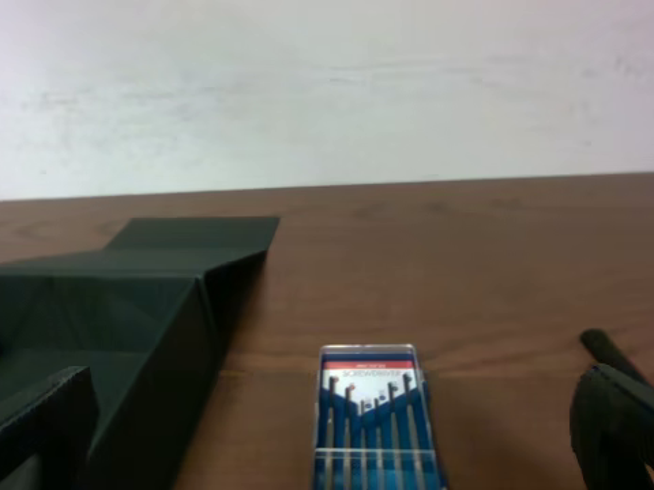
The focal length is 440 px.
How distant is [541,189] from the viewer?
56.7cm

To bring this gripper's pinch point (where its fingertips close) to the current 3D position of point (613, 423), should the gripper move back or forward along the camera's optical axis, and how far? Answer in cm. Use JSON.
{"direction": "back", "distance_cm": 1.8}

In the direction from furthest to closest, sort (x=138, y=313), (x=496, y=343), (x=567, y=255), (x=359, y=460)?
(x=567, y=255) > (x=496, y=343) > (x=138, y=313) > (x=359, y=460)

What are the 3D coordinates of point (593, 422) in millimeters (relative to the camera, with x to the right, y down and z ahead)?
(47, 32, 81)

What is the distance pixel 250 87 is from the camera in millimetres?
549

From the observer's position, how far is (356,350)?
0.341 metres

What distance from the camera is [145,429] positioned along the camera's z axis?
0.227 meters

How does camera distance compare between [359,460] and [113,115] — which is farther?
[113,115]

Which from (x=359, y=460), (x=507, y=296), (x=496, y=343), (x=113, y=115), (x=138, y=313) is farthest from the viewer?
(x=113, y=115)

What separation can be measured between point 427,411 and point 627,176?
486mm

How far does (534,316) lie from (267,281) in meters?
0.236

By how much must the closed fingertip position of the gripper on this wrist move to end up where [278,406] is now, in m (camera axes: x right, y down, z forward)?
(-0.028, 0.076, 0.206)

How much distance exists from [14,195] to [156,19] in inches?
14.43

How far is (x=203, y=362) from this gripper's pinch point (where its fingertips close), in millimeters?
234

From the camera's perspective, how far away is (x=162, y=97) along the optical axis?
1.845ft

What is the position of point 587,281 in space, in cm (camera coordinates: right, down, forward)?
(23.1, 3.2, 40.2)

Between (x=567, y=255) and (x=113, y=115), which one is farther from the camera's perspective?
(x=113, y=115)

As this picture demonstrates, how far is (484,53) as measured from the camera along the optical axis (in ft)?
1.703

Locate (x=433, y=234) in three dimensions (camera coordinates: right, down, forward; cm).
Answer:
(11.6, -1.1, 48.9)

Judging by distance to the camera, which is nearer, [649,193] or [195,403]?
[195,403]

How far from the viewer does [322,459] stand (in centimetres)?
25.6

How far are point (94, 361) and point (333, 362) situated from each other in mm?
185

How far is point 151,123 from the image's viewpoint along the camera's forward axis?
0.580 m

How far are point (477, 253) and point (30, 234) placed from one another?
0.542 m

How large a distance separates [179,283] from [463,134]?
417 mm

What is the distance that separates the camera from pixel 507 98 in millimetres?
544

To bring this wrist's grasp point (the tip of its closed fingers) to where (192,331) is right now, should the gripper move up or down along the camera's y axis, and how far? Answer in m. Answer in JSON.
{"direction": "down", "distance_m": 0.024}
